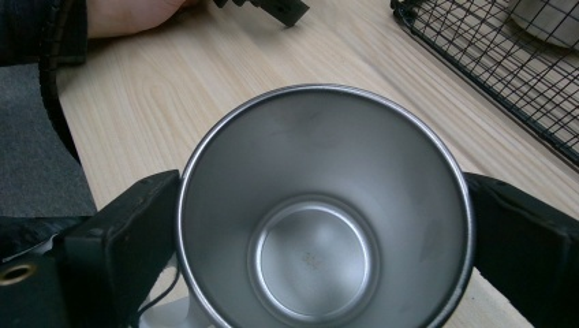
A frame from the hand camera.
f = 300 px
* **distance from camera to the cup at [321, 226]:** 11 cm.
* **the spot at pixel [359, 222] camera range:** 11 cm.
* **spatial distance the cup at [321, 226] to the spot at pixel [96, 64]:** 26 cm.
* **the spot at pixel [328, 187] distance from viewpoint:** 12 cm.
